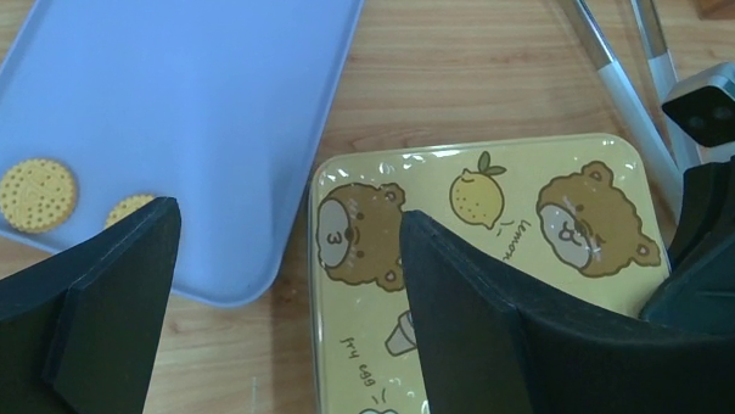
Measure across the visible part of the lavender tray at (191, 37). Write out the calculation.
Actual size ≈ 22.3 cm
Opposite edges: (22, 26), (321, 131)
Apparent size = √((321 - 22)² + (131 - 26)²) = 317 px
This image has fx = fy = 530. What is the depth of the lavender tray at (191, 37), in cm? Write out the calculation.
Depth = focal length · actual size / apparent size = 530 · 22.3 / 317 = 37.3 cm
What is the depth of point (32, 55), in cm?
36.7
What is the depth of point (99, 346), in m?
0.091
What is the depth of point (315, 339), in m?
0.289
